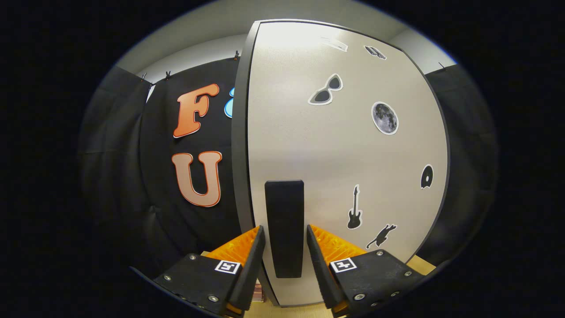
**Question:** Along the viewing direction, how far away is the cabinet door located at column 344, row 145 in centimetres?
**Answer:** Around 14.2 cm.

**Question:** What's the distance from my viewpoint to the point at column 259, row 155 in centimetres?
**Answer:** Around 13.7 cm.

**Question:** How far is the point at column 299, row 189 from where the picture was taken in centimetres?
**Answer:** Around 13.8 cm.

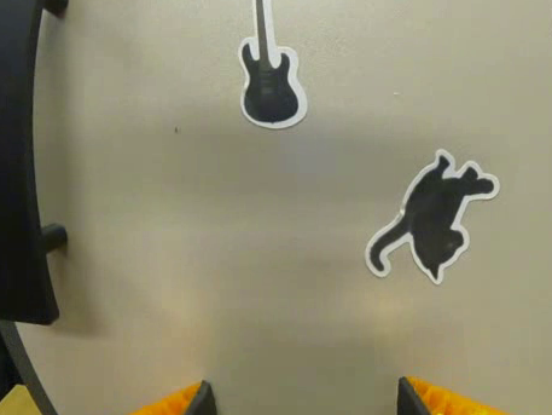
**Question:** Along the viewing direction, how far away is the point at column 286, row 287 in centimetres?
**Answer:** Around 14.1 cm.

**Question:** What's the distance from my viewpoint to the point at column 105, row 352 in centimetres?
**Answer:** Around 13.8 cm.

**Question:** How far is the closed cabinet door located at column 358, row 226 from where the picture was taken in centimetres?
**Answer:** Around 13.7 cm.

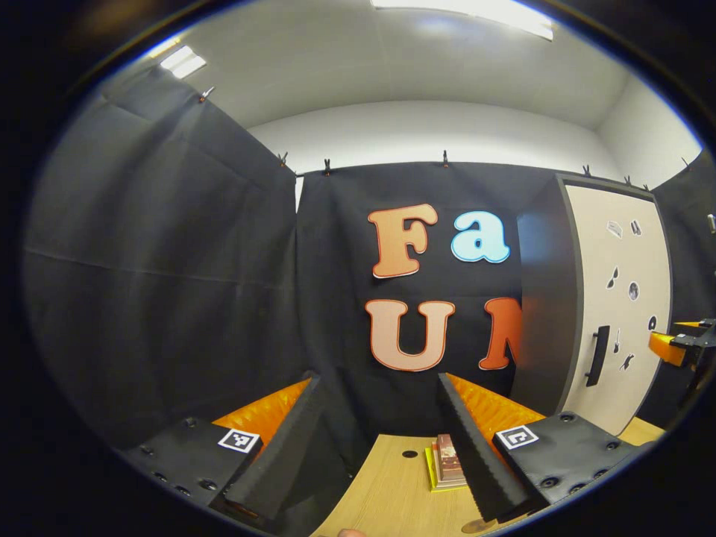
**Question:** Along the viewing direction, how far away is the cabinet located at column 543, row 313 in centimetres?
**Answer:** Around 47.2 cm.

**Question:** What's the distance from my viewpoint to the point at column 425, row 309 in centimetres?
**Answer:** Around 85.0 cm.

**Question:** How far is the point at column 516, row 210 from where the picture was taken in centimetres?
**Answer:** Around 80.9 cm.

